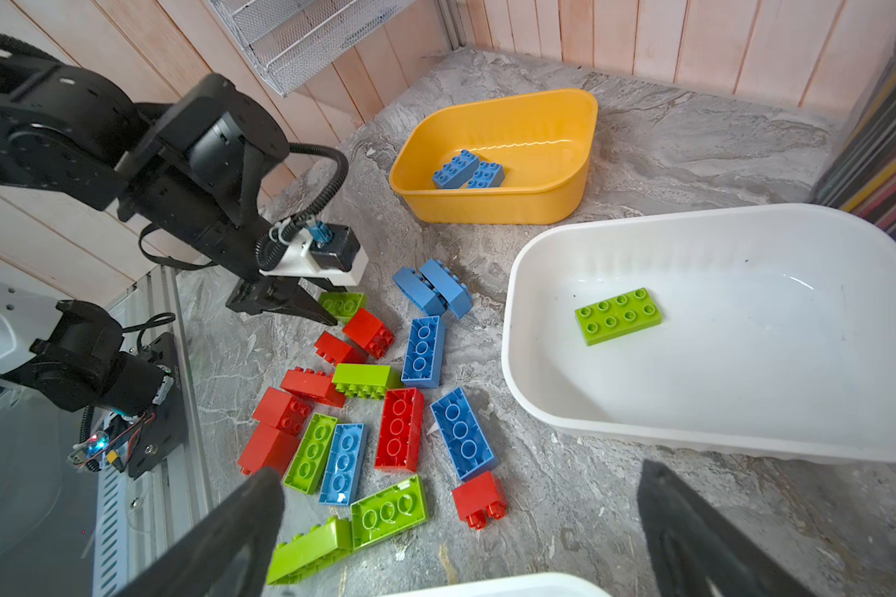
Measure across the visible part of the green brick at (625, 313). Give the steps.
Actual size: about 6.4 cm
Edge pixels: (581, 328), (655, 304)
Size in the image = sqrt((655 - 581)^2 + (328 - 304)^2) = 78 px
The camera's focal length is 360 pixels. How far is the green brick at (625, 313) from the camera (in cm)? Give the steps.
Depth = focal length * actual size / size in the image = 360 * 6.4 / 78 = 29.5 cm
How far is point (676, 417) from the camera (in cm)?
26.7
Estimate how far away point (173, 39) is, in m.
0.57
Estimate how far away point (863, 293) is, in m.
0.24
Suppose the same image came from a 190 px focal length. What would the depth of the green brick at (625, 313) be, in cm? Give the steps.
Depth = focal length * actual size / size in the image = 190 * 6.4 / 78 = 15.6 cm
